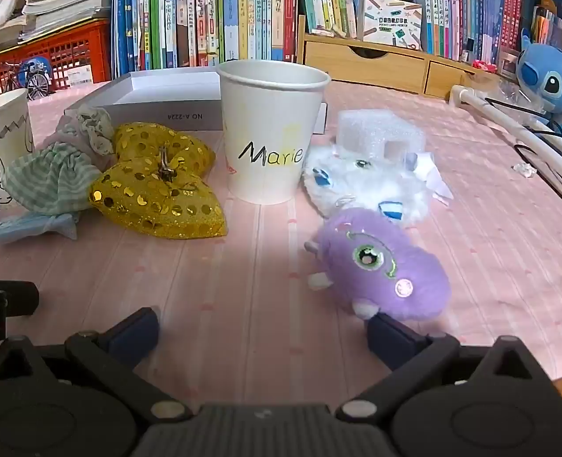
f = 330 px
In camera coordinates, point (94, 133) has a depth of eight inches.
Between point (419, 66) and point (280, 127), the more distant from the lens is point (419, 66).
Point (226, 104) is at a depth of eight inches.
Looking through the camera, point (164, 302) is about six inches away.
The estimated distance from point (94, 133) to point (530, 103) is twenty-three inches.
